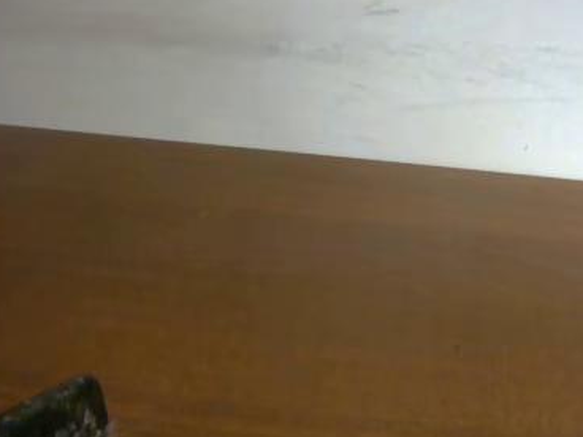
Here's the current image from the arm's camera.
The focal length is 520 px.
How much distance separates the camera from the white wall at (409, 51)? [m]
That's 0.558 meters.
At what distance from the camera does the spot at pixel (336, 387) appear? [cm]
32.0 centimeters, roughly.
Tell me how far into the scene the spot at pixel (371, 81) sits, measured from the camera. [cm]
Roughly 58.5 centimeters.
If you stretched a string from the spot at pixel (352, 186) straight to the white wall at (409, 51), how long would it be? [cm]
roughly 16.2 centimeters
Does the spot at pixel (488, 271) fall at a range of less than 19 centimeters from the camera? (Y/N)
N
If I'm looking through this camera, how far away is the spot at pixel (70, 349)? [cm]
That's 35.7 centimeters.
